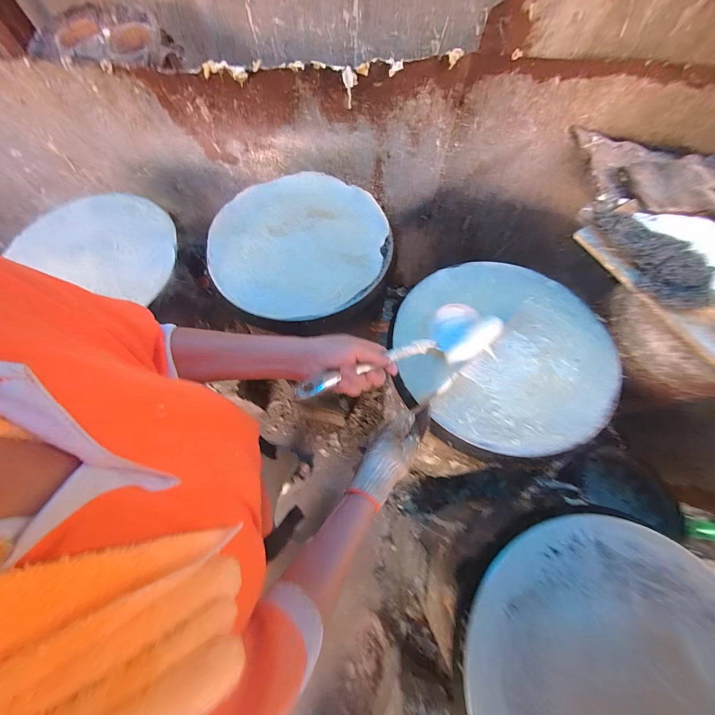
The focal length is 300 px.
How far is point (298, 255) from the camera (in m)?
0.607
